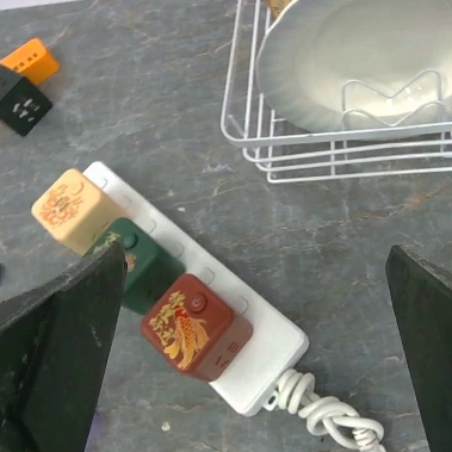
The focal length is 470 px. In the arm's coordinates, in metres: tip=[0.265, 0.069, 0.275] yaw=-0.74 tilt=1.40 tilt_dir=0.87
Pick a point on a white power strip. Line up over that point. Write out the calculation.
White power strip: pixel (278, 342)
Where the gripper would land: (342, 378)
Error right in the image: about -0.045 m
Error up in the image: about 0.024 m
Image right, in the arm's axes = (cos(yaw), sin(yaw)) = (cos(-0.74), sin(-0.74)) = (0.738, -0.674)
Image up, in the arm's axes = (-sin(yaw), cos(yaw)) = (0.674, 0.738)
Move = error right * image right + error up * image up = -0.045 * (0.738, -0.674) + 0.024 * (0.674, 0.738) = (-0.017, 0.048) m
Goal = tip + move = (0.265, 0.069) + (-0.017, 0.048) = (0.248, 0.117) m
Distance to move = sqrt((-0.017)^2 + 0.048^2) = 0.051 m
Lined up before the move (within 0.02 m)? 0.051 >= 0.02, so no
